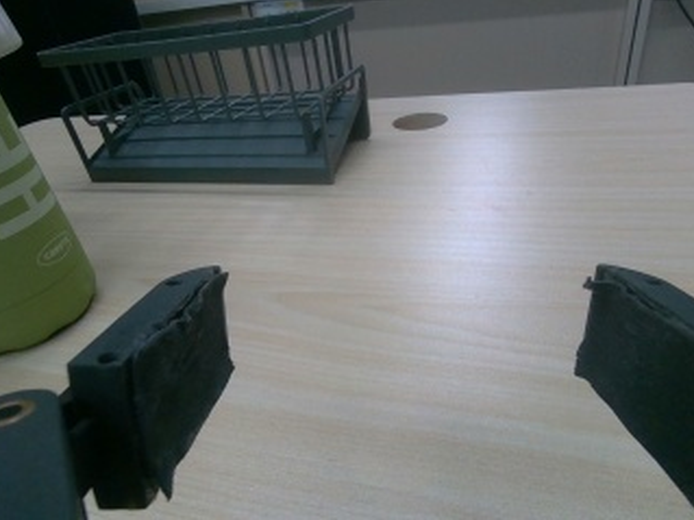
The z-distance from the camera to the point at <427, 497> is 0.138 meters.
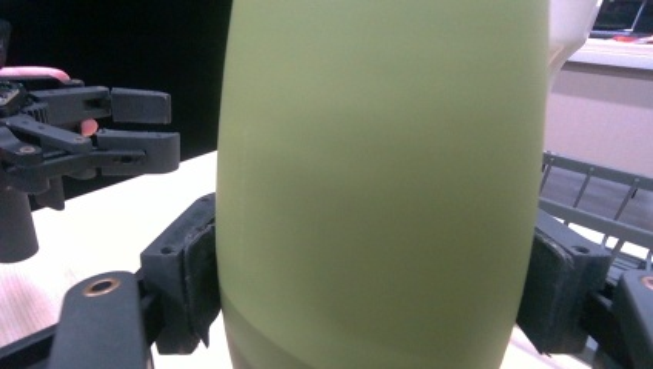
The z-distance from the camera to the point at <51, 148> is 0.157 meters.
